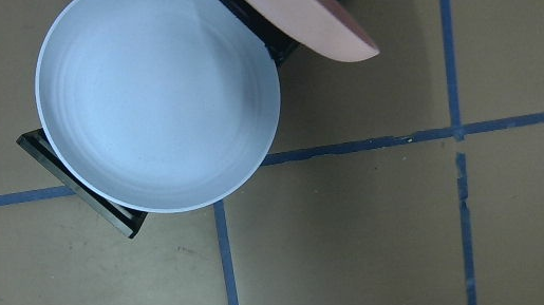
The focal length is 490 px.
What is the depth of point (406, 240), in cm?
49.2
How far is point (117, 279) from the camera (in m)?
0.486
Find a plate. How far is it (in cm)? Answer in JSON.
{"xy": [158, 91], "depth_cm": 44.4}
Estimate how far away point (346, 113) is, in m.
0.472
